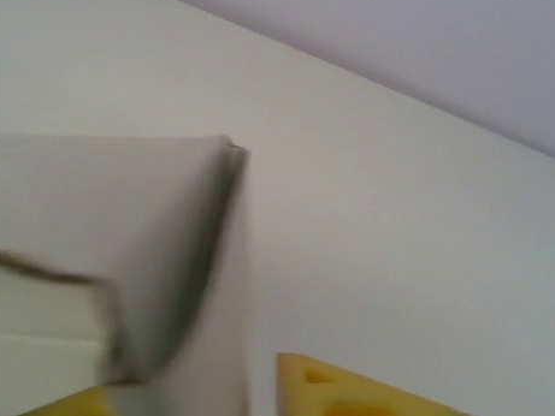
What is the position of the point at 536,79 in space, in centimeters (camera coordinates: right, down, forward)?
(26.3, -13.1, 49.1)

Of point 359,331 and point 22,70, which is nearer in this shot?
point 359,331

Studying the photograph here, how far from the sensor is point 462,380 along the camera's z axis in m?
0.311

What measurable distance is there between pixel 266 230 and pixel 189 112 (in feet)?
0.445

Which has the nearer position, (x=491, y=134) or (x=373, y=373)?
(x=373, y=373)

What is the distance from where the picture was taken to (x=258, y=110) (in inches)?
17.02

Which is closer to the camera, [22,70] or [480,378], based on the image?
[480,378]

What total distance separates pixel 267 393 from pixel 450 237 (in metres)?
0.204

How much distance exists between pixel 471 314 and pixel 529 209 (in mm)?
147

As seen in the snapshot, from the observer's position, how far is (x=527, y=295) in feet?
1.217

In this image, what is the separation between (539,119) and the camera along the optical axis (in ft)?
1.697

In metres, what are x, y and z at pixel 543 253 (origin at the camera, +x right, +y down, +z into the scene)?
(0.220, 0.037, 0.405)

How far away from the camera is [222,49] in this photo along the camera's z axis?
0.480 meters

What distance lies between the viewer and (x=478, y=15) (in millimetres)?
467

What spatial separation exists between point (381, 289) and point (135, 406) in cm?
28.7

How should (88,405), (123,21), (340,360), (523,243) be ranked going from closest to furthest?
(88,405) → (340,360) → (523,243) → (123,21)

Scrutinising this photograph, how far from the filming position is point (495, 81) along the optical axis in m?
0.507

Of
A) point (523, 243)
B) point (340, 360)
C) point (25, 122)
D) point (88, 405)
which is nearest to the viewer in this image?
point (88, 405)

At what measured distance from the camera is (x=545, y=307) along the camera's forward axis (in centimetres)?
36.8

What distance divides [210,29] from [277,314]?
33.5cm

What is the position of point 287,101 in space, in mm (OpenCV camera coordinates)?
(9, -103, 451)

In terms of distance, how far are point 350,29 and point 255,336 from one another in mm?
374

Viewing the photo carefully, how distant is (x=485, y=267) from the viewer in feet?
1.241
